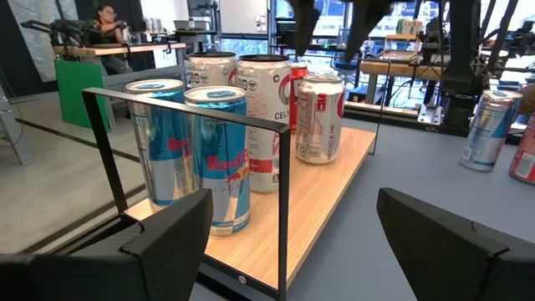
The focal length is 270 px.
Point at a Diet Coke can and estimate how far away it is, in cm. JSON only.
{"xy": [320, 101], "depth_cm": 35.7}
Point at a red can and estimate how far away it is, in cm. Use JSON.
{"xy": [302, 68], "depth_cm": 47.3}
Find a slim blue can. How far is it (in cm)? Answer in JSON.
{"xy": [218, 135], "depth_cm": 21.8}
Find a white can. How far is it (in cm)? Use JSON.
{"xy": [262, 79], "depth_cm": 26.9}
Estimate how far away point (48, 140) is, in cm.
295.8
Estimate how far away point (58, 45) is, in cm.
345.8
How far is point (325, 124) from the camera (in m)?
0.37
